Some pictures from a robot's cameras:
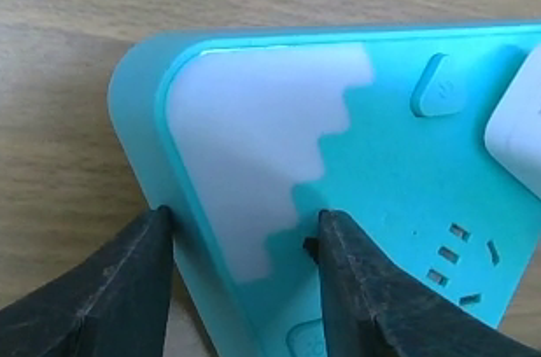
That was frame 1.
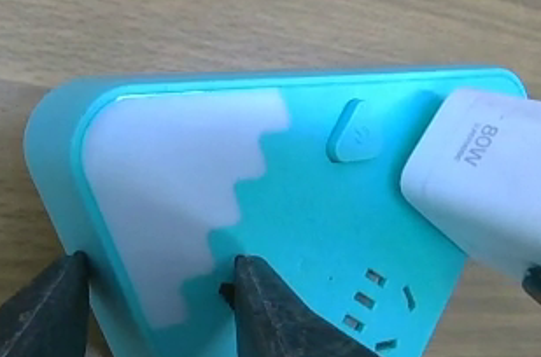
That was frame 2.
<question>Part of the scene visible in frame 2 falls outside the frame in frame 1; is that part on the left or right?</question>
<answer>Right</answer>
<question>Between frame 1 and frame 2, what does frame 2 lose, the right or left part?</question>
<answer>Left</answer>
